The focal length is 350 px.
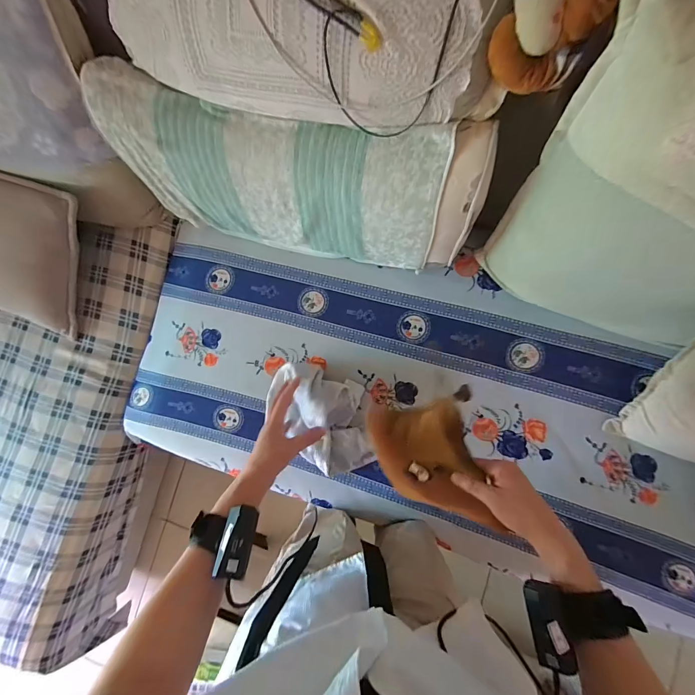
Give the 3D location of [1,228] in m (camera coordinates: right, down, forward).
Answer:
(-0.909, -0.314, 0.916)

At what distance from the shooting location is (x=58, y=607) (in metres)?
1.012

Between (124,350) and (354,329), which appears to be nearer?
(354,329)

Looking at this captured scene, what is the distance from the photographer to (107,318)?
106.5 centimetres

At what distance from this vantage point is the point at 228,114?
0.674 metres

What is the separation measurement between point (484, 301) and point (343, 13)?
65.3cm

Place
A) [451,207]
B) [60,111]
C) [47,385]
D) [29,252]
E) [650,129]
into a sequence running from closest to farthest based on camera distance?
[650,129] → [451,207] → [60,111] → [29,252] → [47,385]

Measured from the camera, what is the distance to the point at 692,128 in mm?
406

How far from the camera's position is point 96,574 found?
3.603ft

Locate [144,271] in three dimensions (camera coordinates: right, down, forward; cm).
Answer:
(-62.4, -23.5, 107.2)

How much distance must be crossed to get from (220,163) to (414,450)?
67.9 centimetres

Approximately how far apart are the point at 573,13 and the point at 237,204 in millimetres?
667

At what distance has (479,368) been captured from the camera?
89.0 centimetres

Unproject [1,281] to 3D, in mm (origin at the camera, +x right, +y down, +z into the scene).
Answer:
(-1024, -196, 1032)

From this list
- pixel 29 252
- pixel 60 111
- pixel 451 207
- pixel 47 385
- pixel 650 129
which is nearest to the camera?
pixel 650 129

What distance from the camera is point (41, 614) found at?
1.007 metres

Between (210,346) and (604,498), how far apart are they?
1.085m

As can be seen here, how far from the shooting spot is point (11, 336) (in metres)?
1.082

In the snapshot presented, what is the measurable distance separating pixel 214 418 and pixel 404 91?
861 millimetres

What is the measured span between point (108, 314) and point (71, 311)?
0.095 meters

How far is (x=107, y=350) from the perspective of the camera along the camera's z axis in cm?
105.9

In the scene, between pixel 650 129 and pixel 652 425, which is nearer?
pixel 650 129

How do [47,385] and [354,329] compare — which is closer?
[354,329]
